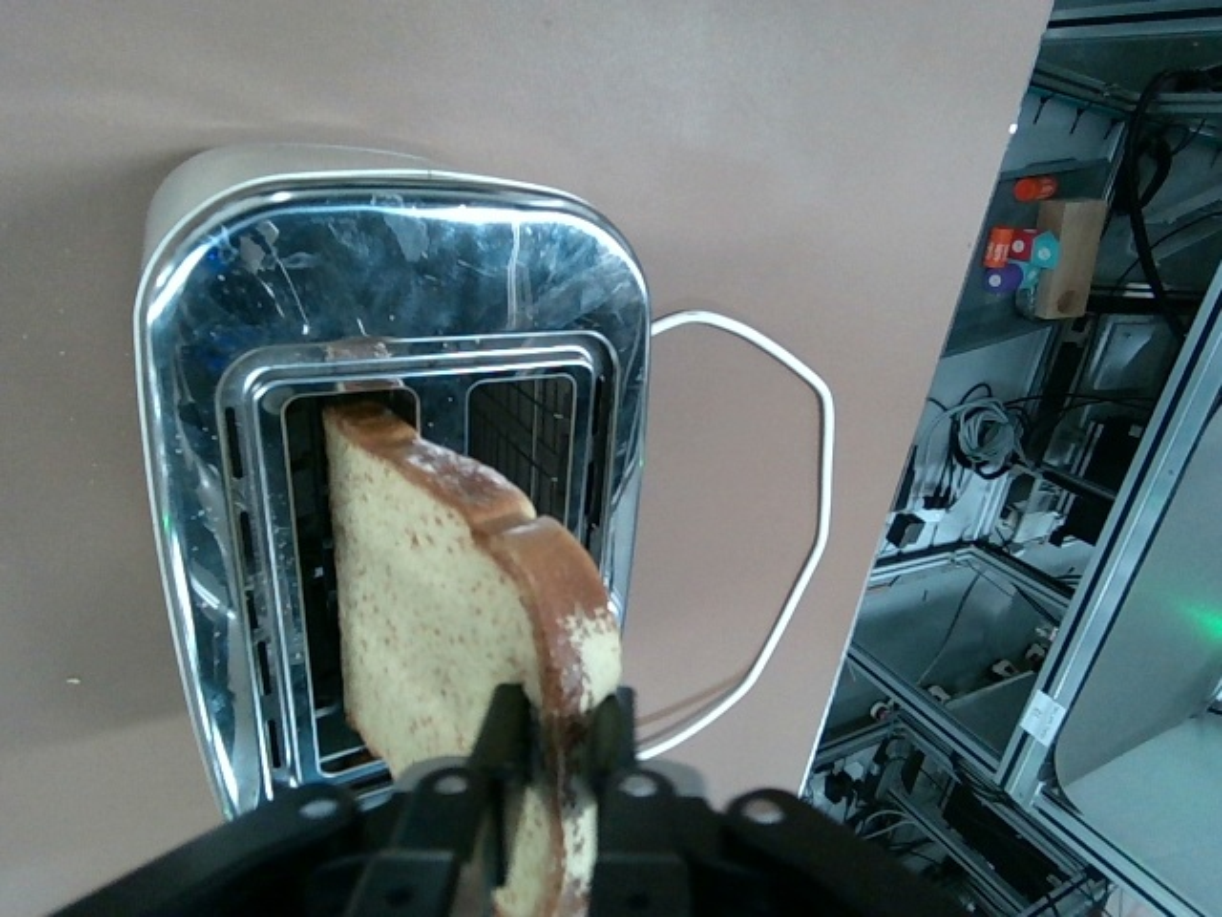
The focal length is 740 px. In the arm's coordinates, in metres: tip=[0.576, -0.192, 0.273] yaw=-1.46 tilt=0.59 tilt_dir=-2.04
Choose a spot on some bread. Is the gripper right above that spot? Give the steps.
Bread: at (449, 633)
Where the gripper would land: (329, 387)
Error right in the image: about -0.015 m (measured in the arm's xy plane; from this camera angle, the point appears right of the landing spot)
Error up in the image: about 0.011 m (measured in the arm's xy plane; from this camera angle, the point appears below the landing spot)
Image right, in the arm's axes = (cos(yaw), sin(yaw)) = (cos(-1.46), sin(-1.46)) = (0.111, -0.994)
Image up, in the arm's axes = (-sin(yaw), cos(yaw)) = (0.994, 0.111)
Move = error right * image right + error up * image up = -0.015 * (0.111, -0.994) + 0.011 * (0.994, 0.111) = (0.009, 0.016) m
Target = tip + move = (0.576, -0.192) + (0.009, 0.016) = (0.585, -0.176) m
Length of the move = sqrt(0.009^2 + 0.016^2) = 0.018 m
Lined up (within 0.02 m)? 0.018 < 0.02, so yes
